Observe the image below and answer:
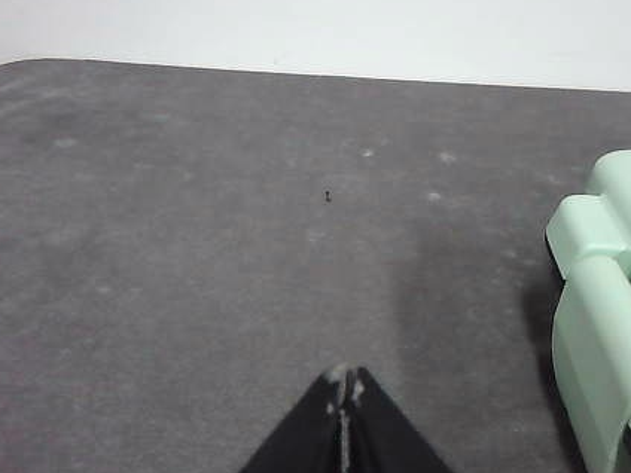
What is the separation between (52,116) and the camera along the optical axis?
578 millimetres

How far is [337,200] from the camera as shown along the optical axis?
0.46 metres

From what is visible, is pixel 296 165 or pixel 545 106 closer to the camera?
pixel 296 165

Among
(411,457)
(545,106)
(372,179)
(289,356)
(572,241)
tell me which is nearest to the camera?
(411,457)

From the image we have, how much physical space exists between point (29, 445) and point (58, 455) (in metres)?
0.01

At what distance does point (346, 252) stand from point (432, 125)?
228mm

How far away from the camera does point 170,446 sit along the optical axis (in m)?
0.28

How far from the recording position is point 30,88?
637 mm

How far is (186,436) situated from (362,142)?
1.072 ft

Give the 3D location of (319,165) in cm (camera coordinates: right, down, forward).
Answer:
(0.3, -5.4, 51.2)

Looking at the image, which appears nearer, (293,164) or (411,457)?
(411,457)

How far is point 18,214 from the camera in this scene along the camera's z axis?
1.422ft

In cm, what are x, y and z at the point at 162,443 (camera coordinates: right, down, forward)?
(-6.2, 8.4, 27.9)

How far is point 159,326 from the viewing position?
1.125 feet

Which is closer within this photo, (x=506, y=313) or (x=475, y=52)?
(x=506, y=313)

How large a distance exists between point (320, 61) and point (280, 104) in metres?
0.10

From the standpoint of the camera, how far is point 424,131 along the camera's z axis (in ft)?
1.89

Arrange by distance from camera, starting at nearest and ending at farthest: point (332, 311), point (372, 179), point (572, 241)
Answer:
point (572, 241) → point (332, 311) → point (372, 179)

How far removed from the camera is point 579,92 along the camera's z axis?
0.68m

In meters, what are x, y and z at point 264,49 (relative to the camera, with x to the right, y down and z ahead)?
(-0.052, -0.191, 0.692)

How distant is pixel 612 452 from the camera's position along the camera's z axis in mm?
226

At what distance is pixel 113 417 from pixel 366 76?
49.6 cm

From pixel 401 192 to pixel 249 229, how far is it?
0.12 metres
